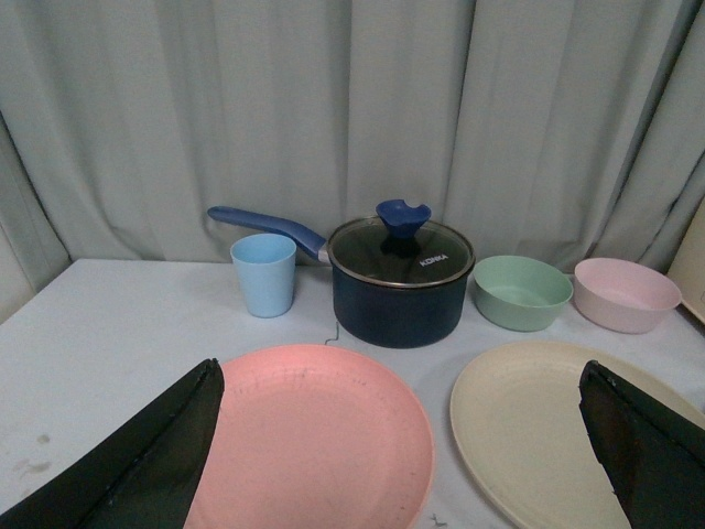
| the spot at pixel (223, 312) range from camera | 555 mm |
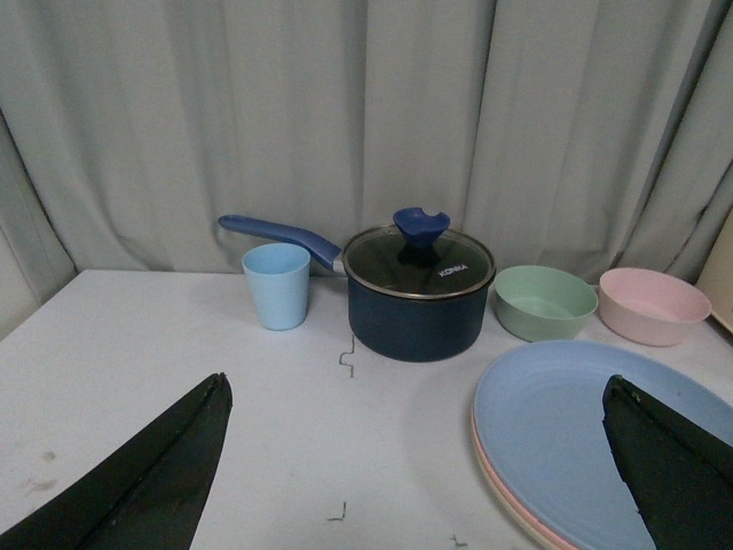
| the spot at pixel (720, 233) range from camera | 571 mm |
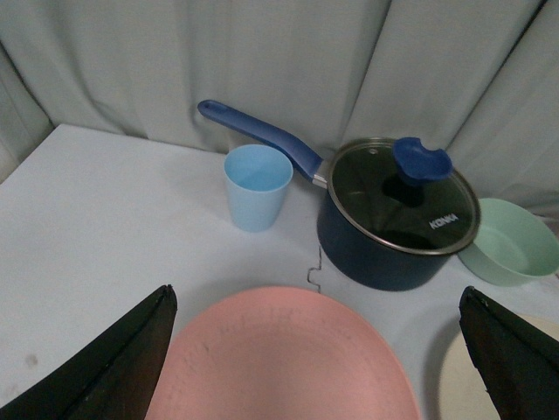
| the spot at pixel (254, 84) range from camera | 389 mm |
